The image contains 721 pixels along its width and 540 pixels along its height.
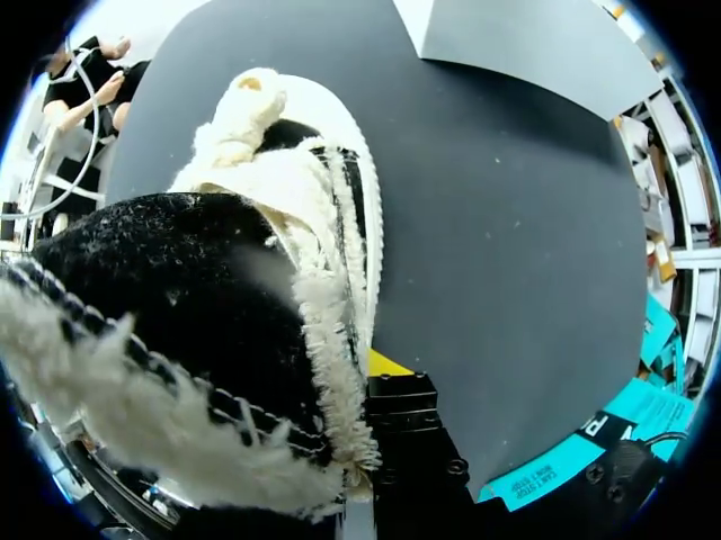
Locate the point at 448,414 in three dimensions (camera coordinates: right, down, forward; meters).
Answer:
(0.062, 0.104, 0.137)

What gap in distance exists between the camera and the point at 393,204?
5.46 inches

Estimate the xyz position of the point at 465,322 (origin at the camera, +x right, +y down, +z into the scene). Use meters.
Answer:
(0.066, 0.035, 0.137)

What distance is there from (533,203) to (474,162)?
2.17 inches

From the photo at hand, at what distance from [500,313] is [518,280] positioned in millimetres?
26

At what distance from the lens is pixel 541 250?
5.41 inches

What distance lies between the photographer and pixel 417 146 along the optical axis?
0.456ft

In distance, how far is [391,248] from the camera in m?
0.14

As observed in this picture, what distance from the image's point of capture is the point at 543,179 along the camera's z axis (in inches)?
5.43

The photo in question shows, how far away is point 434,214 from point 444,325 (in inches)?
2.70

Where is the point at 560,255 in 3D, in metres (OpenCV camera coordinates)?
(0.155, -0.009, 0.137)

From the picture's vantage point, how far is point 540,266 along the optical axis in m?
0.14

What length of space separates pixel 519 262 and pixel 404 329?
0.301ft

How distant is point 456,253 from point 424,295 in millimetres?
33

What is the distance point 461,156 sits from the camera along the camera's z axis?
13.9cm

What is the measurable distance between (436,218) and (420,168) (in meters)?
0.03

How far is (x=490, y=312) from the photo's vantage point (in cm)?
13.7

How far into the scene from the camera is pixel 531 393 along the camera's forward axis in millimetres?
136
